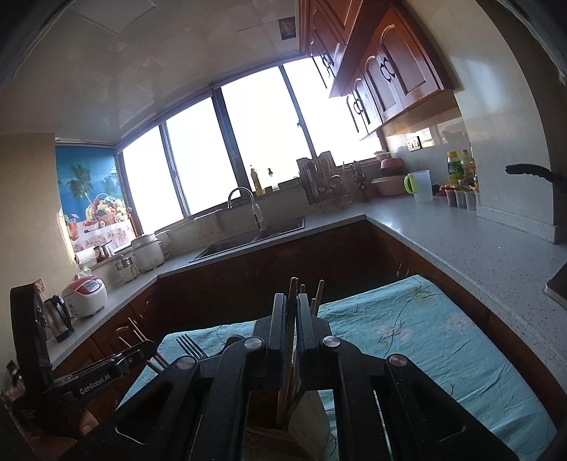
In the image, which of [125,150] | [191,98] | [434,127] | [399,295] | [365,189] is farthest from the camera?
[125,150]

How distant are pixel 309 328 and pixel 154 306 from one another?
146.8 centimetres

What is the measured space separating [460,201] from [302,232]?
2.643 feet

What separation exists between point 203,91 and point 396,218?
78.40 inches

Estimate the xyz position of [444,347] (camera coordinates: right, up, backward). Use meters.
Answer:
(0.259, -0.173, -0.263)

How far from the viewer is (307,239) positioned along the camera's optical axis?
1.182 metres

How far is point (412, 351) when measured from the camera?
0.955ft

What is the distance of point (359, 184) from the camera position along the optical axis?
4.707 feet

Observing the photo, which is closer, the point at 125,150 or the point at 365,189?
the point at 365,189

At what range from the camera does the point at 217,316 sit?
53.47 inches

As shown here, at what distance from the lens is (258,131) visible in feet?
5.653

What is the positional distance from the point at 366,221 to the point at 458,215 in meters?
0.535

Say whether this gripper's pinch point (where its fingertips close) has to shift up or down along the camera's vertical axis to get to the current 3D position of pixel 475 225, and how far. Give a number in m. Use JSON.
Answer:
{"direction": "up", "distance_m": 0.094}

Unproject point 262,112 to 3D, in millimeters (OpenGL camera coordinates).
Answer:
(-223, 1152, -1677)

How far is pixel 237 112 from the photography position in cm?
168.8

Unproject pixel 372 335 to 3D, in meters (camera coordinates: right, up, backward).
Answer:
(0.162, -0.176, -0.368)

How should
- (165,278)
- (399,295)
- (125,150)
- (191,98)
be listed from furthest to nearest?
(125,150) > (191,98) > (165,278) > (399,295)

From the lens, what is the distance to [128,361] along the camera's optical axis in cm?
12.5

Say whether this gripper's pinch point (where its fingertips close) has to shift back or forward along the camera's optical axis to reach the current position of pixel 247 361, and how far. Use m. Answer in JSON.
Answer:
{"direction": "back", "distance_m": 0.062}

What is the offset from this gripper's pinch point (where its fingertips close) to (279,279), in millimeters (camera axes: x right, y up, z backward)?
(-51, -176, -1130)

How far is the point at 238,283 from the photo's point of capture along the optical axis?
50.55 inches

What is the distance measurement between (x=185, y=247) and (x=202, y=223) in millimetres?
286

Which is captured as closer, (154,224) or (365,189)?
(365,189)

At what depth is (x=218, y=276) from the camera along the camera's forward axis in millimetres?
1278

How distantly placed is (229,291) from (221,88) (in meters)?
1.814

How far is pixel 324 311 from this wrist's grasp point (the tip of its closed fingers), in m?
0.391
